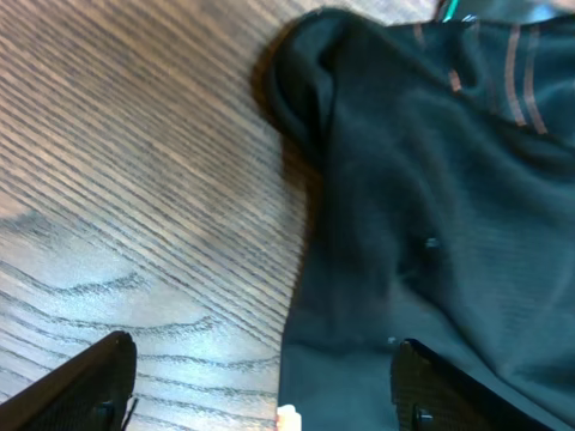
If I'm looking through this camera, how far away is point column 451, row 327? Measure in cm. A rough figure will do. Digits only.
14
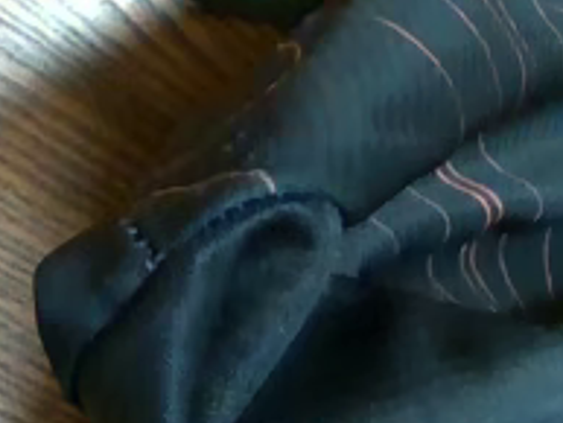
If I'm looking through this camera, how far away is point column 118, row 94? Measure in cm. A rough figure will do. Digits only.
19
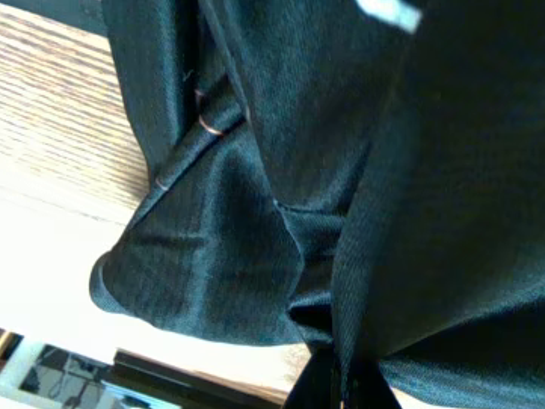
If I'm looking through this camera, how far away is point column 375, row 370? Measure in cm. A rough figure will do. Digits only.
8
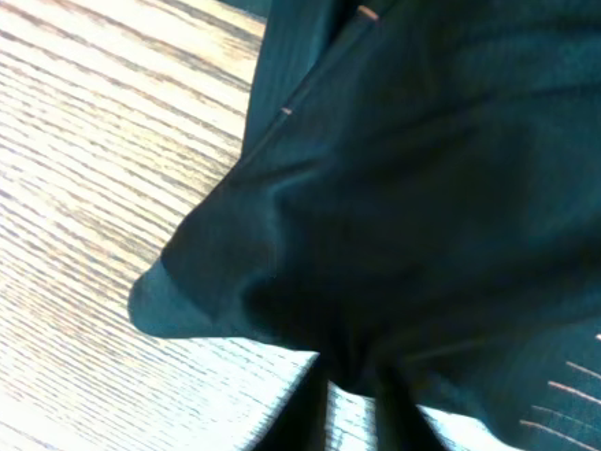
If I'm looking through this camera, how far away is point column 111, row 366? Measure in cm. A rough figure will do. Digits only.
15
